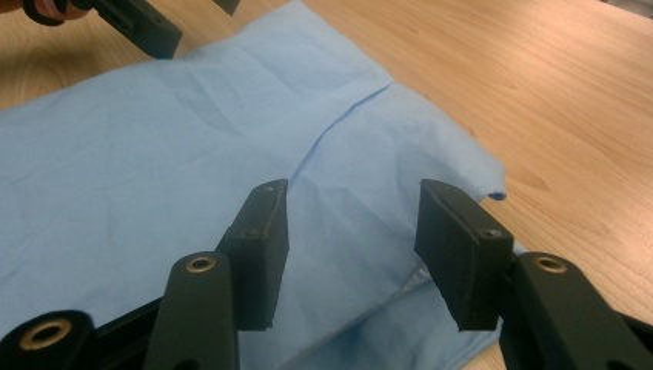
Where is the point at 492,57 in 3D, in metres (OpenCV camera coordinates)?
(0.131, -0.100, 0.262)

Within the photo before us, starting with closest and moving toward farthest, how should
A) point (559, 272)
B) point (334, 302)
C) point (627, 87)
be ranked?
point (559, 272), point (334, 302), point (627, 87)

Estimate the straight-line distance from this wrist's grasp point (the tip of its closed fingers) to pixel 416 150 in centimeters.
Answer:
3.6

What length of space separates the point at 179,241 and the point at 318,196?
53 millimetres

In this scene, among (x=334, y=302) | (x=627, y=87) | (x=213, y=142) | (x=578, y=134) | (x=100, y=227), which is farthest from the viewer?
(x=627, y=87)

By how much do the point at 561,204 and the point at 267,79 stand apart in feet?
0.549

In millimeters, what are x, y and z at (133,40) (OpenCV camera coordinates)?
(-105, -79, 182)

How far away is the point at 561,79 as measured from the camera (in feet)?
0.798

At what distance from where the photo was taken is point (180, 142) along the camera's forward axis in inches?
6.40

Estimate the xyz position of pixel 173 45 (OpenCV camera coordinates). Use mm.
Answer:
(-83, -76, 181)

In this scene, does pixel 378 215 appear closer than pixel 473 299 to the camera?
No

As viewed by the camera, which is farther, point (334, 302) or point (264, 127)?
point (264, 127)

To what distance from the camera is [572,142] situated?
7.95 inches

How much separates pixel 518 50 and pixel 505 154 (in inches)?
5.02

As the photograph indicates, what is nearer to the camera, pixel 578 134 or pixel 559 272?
pixel 559 272

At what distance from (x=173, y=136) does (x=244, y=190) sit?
0.057 metres

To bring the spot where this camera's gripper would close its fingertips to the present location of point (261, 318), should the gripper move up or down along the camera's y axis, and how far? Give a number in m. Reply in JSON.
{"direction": "down", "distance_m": 0.022}

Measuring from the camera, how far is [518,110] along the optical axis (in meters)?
0.221

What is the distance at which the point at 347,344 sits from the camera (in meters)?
0.129

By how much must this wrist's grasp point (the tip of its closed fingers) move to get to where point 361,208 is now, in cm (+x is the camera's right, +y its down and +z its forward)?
(0.3, 0.2, 0.0)

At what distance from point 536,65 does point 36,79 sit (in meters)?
0.377

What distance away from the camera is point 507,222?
16.7 cm

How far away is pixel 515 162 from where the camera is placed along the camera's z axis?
0.629 feet

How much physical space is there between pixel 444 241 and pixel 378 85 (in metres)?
0.108

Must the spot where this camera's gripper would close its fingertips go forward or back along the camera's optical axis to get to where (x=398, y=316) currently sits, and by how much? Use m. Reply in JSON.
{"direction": "forward", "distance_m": 0.022}

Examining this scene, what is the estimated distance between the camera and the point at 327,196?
11.9 cm

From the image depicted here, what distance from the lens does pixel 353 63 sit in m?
0.178
